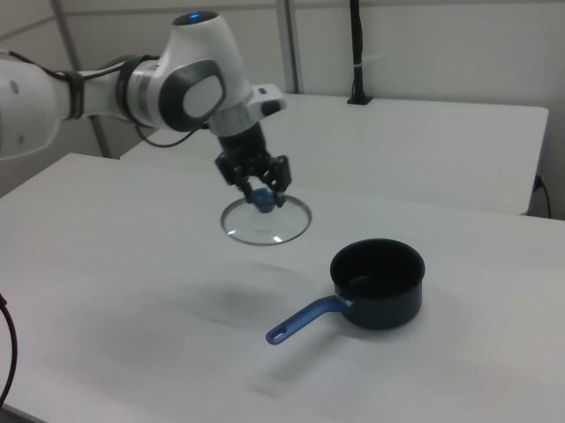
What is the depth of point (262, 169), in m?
0.910
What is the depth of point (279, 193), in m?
0.941
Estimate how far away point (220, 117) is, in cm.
82.2
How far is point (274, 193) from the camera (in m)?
0.940
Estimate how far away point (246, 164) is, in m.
0.919
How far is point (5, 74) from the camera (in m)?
0.555
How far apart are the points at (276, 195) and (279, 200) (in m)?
0.014
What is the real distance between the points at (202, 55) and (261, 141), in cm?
18.6
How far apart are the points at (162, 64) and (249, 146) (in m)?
0.197
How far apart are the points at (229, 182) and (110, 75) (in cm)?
29.0
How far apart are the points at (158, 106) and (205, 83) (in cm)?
7.2
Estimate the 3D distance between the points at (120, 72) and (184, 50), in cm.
10.9
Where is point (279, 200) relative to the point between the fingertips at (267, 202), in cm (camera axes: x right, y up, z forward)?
2.3, 0.3, -3.3
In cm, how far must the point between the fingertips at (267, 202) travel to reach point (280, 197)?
4.5
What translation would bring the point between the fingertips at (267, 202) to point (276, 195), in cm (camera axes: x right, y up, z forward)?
1.8, 1.2, -4.3
